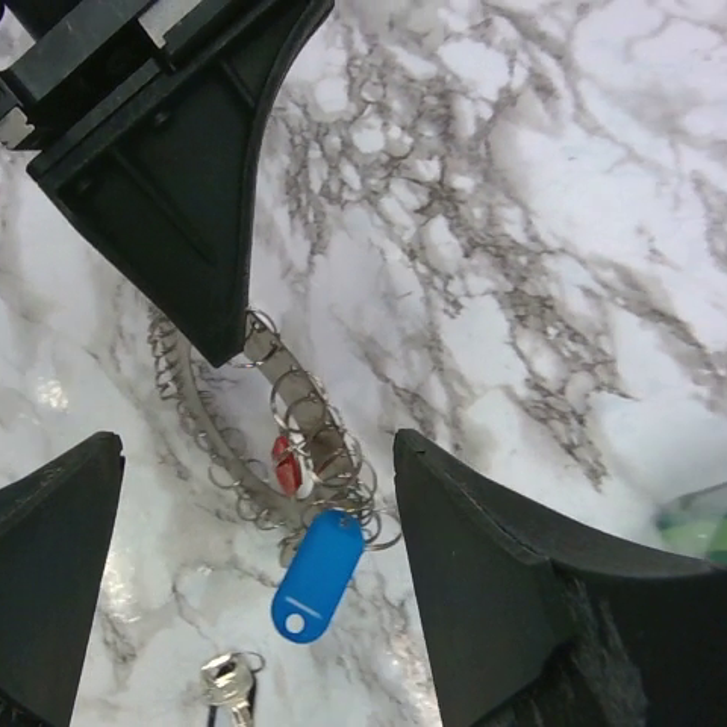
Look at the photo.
Question: A list sorted from nearest to farthest from the camera puts the key at (224, 674) before the blue tag at (309, 594). Is that order wrong or correct? Answer in JSON.
Answer: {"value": "wrong"}

Question: If an editor dragged the two together until they overlapped, respecting occlusion by depth, which of the key at (224, 674) or the blue tag at (309, 594) would stay fully visible? Answer in JSON.
Answer: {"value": "the blue tag"}

Question: If the image were rotated a full 360 degrees, which side would the key at (224, 674) be on, left or right? Answer in JSON.
Answer: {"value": "left"}

Question: If the centre marker had to be moved to sit on the key at (224, 674), should the marker go right or left? Answer in JSON.
Answer: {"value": "left"}

